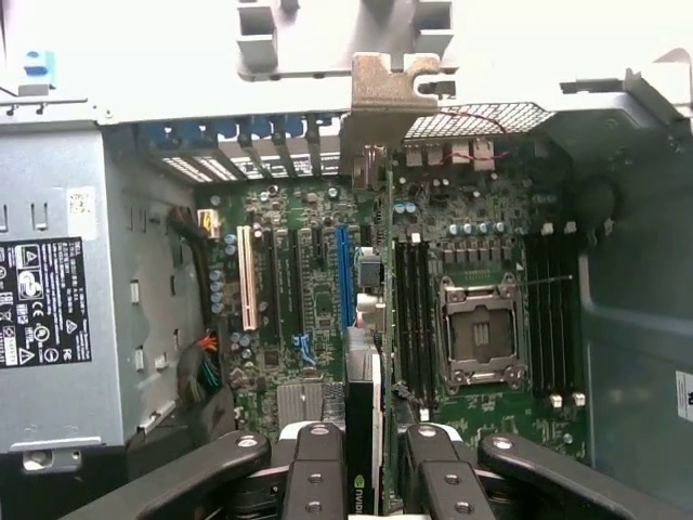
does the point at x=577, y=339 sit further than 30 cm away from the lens yes
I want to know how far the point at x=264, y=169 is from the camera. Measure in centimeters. 32.2 cm
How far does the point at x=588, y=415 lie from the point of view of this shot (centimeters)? 37.3 cm
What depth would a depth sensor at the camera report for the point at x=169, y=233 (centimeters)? 30.4 cm
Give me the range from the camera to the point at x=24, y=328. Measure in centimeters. 21.5 cm
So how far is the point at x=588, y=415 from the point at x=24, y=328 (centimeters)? 42.2 cm
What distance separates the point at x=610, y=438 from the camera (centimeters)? 34.7 cm
